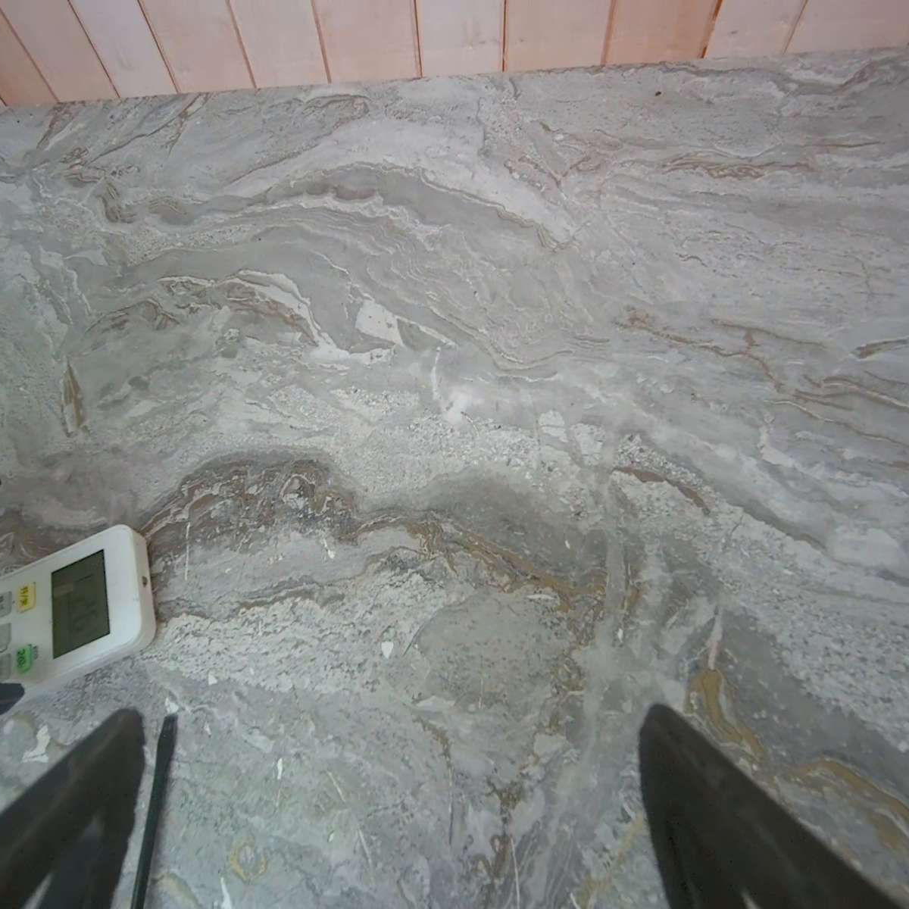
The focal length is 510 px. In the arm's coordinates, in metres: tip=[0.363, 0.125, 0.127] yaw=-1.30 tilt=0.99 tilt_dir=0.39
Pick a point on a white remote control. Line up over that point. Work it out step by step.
White remote control: at (63, 616)
Going straight down, the gripper lands at: (439, 741)
Offset right in the picture ~ -0.163 m
Offset up in the picture ~ 0.047 m
Picture right, in the arm's axes = (cos(yaw), sin(yaw)) = (cos(-1.30), sin(-1.30)) = (0.267, -0.964)
Picture up, in the arm's axes = (-sin(yaw), cos(yaw)) = (0.964, 0.267)
Move = offset right * picture right + offset up * picture up = -0.163 * (0.267, -0.964) + 0.047 * (0.964, 0.267) = (0.002, 0.170) m
New position = tip + move = (0.363, 0.125) + (0.002, 0.170) = (0.365, 0.295) m
Length of the move = sqrt(0.002**2 + 0.170**2) = 0.170 m
Lined up before moving (within 0.02 m)? 0.170 >= 0.02, so no
